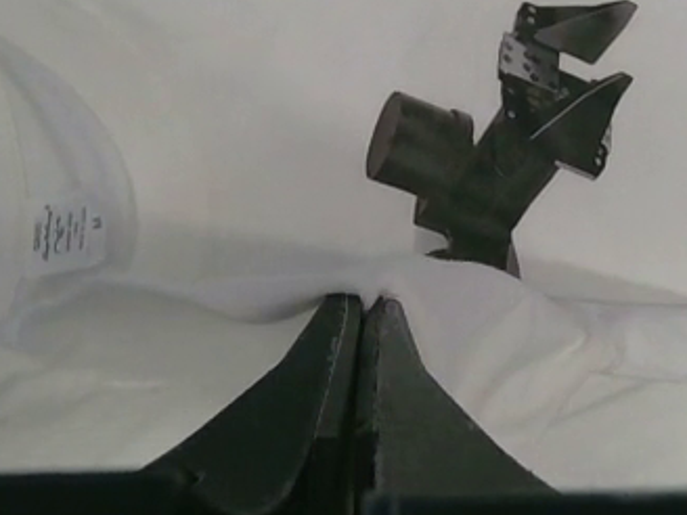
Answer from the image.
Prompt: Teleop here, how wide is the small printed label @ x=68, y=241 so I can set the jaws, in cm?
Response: 2.4 cm

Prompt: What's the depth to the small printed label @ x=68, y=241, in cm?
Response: 28.7 cm

